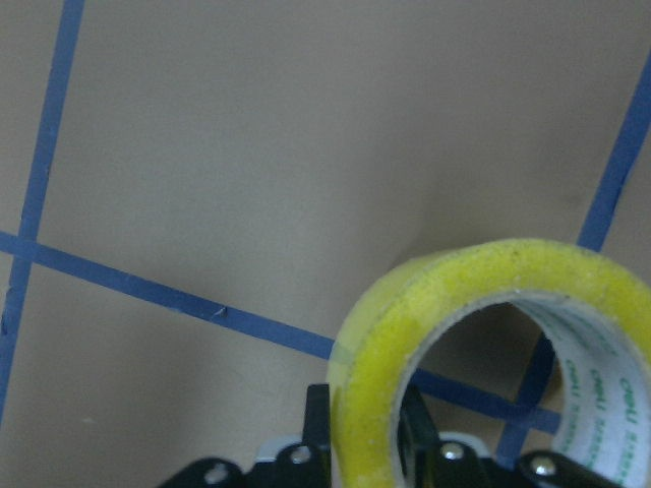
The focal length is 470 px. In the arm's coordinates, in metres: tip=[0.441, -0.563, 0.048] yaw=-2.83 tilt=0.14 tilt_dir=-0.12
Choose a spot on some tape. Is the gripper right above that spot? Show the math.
Tape: at (459, 296)
Spot straight below the gripper: (362, 414)
Gap right in the image ≈ 0.029 m
Gap up in the image ≈ 0.044 m
Image right, in the arm's axes = (cos(yaw), sin(yaw)) = (cos(-2.83), sin(-2.83)) = (-0.952, -0.307)
Image up, in the arm's axes = (-sin(yaw), cos(yaw)) = (0.307, -0.952)
Move = gap right × image right + gap up × image up = 0.029 × (-0.952, -0.307) + 0.044 × (0.307, -0.952) = (-0.014, -0.051) m
New position = tip + move = (0.441, -0.563) + (-0.014, -0.051) = (0.427, -0.614) m
Distance to move = √((-0.014)² + (-0.051)²) = 0.053 m
Lined up (within 0.02 m)? 0.053 ≥ 0.02, so no
